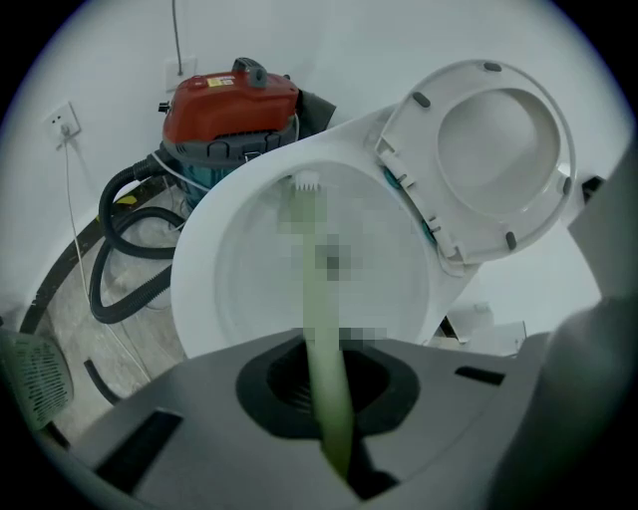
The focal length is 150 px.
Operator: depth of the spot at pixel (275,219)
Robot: That's 24.4 centimetres.
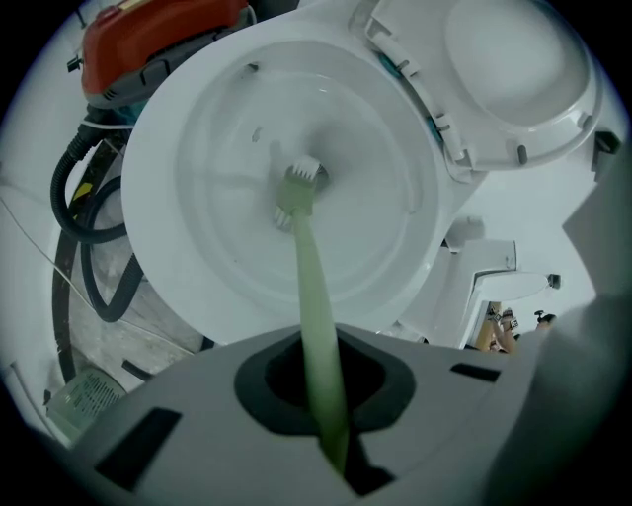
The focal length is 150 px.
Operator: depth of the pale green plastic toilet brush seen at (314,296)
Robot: That's 10.1 centimetres.
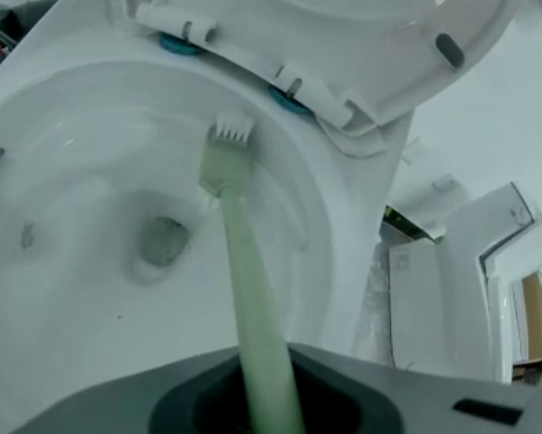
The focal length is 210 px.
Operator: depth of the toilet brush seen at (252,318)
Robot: That's 8.9 centimetres.
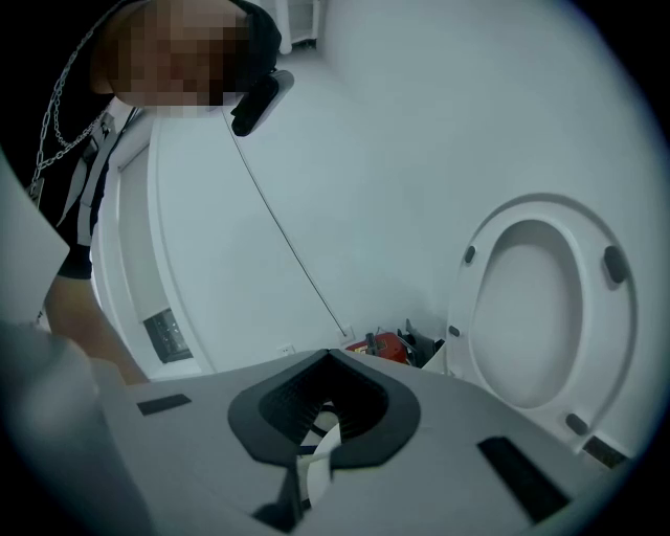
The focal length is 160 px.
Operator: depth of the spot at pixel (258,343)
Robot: That's 76.7 centimetres.
